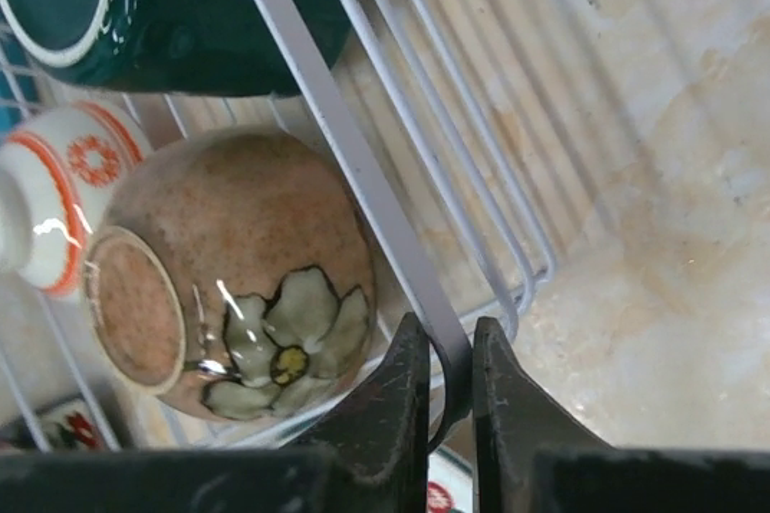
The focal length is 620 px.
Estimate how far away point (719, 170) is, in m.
0.202
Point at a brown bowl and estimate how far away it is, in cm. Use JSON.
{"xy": [230, 293], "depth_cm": 21.5}
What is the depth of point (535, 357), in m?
0.251
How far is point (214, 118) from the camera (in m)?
0.322
